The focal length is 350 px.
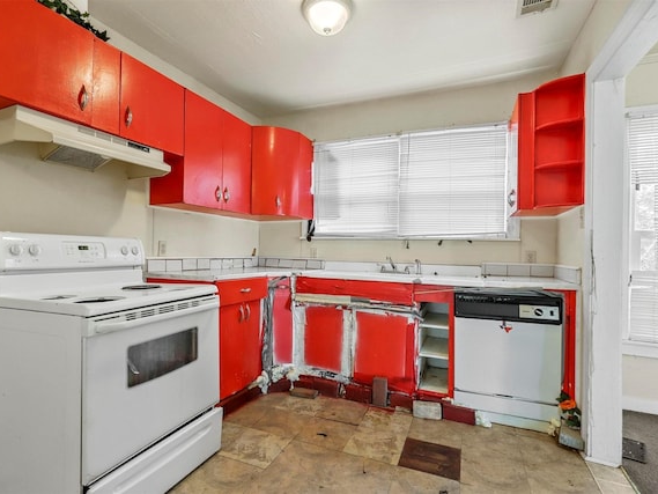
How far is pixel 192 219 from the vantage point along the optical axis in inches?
116

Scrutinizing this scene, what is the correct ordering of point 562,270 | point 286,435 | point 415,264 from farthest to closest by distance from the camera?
point 415,264, point 562,270, point 286,435

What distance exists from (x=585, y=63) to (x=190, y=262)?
10.1ft

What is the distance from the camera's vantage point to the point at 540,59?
2.70 metres

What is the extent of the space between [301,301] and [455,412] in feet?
4.53

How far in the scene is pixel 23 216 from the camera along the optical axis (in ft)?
5.95

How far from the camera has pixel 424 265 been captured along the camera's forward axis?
319cm

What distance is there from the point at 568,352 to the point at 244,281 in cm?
216

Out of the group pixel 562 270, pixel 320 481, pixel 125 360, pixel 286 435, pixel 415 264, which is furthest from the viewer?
pixel 415 264

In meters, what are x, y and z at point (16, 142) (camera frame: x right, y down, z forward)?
(-1.62, -0.54, 1.76)

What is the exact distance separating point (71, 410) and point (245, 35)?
91.6 inches

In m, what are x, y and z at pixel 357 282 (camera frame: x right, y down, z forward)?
(0.22, 0.28, 2.73)

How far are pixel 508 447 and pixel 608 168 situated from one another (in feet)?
5.55

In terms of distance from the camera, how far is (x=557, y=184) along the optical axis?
2324 mm

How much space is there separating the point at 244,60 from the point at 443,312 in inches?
103

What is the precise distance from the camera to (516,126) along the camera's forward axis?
8.37ft

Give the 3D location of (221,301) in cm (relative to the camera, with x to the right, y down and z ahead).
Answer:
(-72, 36, 233)

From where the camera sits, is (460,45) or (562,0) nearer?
(562,0)

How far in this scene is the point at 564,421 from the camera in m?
2.16

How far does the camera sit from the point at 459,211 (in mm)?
3129

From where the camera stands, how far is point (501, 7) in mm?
2116

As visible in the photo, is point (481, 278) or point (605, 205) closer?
point (605, 205)

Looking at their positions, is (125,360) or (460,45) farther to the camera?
(460,45)
